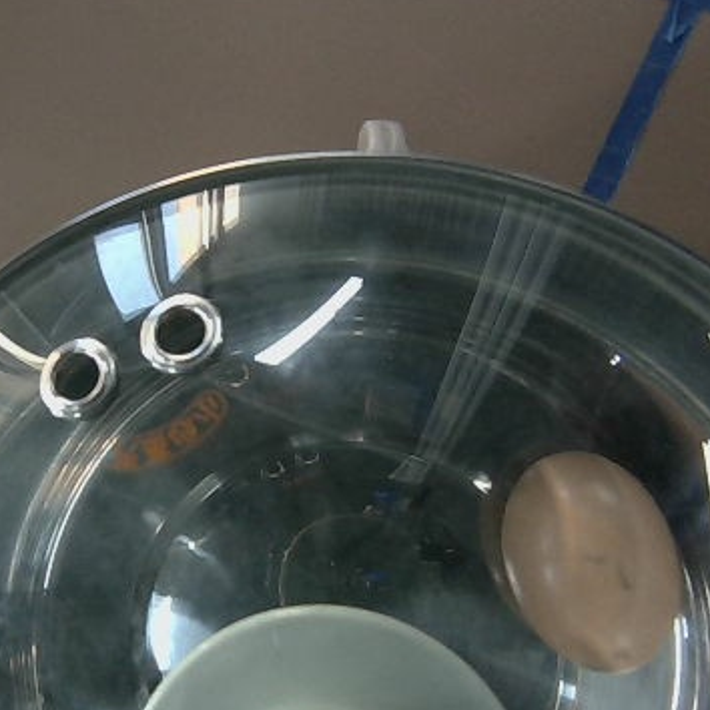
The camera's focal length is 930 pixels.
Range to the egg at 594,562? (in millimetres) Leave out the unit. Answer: 232
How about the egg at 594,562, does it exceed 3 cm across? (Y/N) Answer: Y
